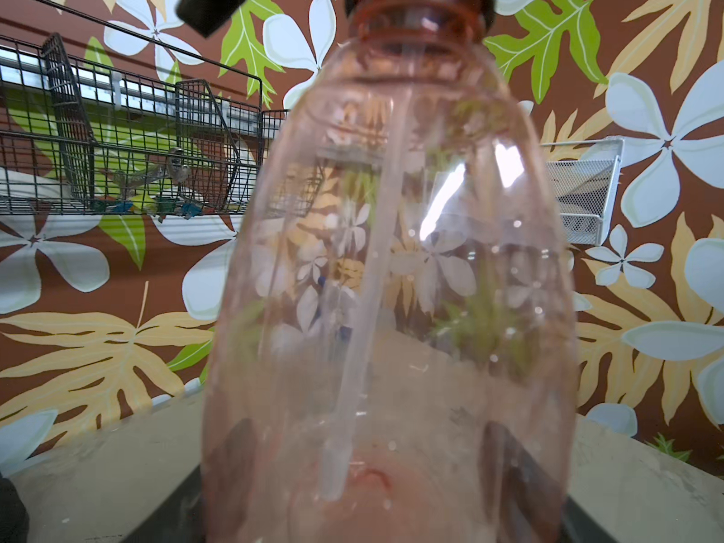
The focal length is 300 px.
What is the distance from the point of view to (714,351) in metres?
0.437

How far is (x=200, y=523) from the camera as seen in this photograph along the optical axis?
0.218ft

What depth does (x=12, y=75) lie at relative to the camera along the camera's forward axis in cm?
27.8

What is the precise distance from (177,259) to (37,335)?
16.3cm

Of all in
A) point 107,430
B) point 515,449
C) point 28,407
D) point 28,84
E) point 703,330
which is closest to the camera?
point 515,449

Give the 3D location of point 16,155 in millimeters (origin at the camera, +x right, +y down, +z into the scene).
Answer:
(-345, -109, 311)

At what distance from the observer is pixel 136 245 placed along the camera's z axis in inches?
16.14

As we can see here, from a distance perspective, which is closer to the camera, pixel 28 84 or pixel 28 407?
pixel 28 84

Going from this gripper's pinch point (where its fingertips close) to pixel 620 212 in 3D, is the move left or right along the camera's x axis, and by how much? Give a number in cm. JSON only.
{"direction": "right", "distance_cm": 41.7}

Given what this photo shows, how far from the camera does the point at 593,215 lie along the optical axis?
49.8 cm

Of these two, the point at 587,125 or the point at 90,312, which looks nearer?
the point at 90,312

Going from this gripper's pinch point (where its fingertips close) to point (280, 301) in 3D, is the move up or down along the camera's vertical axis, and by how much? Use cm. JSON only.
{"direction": "up", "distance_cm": 4.0}

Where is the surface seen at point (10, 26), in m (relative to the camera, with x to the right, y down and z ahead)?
(-0.326, -0.214, 0.288)

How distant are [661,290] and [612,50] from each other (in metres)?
0.358

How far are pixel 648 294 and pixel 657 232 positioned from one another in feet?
0.307

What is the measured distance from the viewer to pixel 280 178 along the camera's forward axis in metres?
0.116

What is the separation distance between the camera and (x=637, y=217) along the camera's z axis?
46.8 cm

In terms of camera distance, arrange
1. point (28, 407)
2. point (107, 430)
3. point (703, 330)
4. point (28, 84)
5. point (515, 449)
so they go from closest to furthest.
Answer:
point (515, 449)
point (28, 84)
point (28, 407)
point (107, 430)
point (703, 330)

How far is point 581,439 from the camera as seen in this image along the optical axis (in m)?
0.457

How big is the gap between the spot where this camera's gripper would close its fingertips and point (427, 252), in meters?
0.061

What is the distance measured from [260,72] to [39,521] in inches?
22.03

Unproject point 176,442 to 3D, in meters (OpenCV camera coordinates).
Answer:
(-0.234, 0.202, 0.392)

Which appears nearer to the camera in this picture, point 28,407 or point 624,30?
point 28,407

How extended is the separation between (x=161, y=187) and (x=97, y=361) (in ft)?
0.902

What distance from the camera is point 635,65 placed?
442mm

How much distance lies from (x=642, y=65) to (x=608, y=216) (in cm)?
20.7

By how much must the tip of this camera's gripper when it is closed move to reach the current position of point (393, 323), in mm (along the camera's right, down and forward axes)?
(7, -34, 0)
